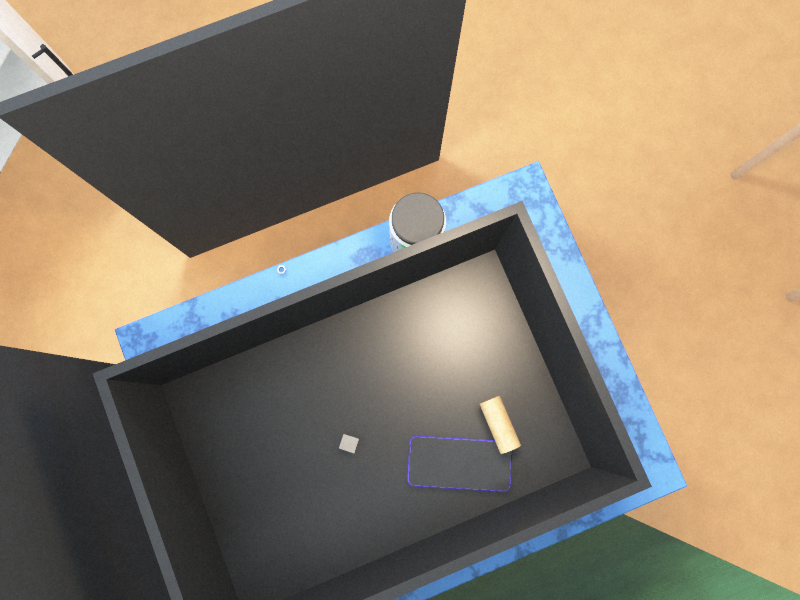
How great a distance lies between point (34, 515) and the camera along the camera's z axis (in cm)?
93.8

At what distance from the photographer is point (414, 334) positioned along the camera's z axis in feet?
3.751

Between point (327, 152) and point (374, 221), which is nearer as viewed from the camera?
point (327, 152)

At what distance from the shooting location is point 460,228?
3.107 ft

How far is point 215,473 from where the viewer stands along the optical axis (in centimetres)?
110.9

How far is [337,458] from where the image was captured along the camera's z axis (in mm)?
1114

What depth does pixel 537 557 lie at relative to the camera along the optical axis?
154.9 centimetres

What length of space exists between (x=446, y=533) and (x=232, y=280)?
116.8 centimetres

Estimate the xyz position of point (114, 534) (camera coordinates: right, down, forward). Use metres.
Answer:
(-0.454, 0.373, 1.142)

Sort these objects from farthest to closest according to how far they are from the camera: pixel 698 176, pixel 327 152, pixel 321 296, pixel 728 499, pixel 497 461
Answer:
pixel 698 176, pixel 728 499, pixel 327 152, pixel 497 461, pixel 321 296

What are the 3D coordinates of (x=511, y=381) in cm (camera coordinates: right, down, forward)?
(17.6, 12.9, 113.3)

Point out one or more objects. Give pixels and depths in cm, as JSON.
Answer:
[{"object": "phone", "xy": [458, 464], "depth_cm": 110.5}, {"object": "cylinder", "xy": [500, 424], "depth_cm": 108.2}]

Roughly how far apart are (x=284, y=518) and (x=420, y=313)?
0.380m

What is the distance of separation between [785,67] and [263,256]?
1631mm

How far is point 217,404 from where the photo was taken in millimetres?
1125

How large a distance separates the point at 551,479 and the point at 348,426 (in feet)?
1.066

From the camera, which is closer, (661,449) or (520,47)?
(661,449)

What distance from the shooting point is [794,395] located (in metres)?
1.980
